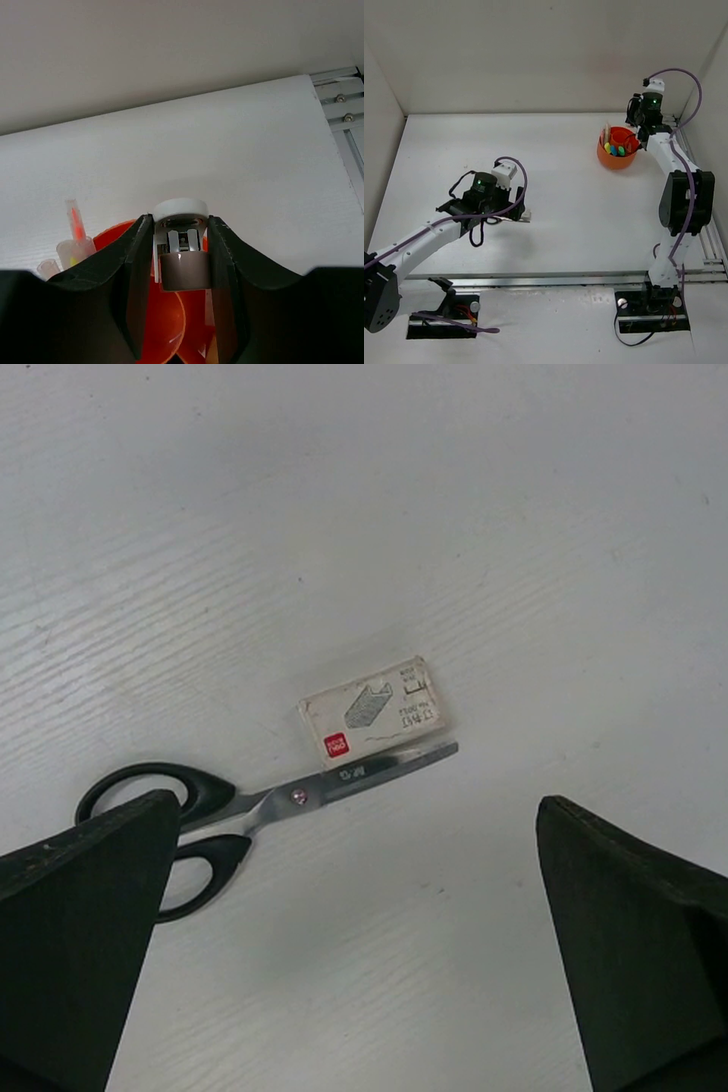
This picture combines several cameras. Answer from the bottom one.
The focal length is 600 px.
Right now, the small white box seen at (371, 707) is 3.7 inches from the gripper tips.
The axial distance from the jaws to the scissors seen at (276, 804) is 2.1 inches.
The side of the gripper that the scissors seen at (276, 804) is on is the left.
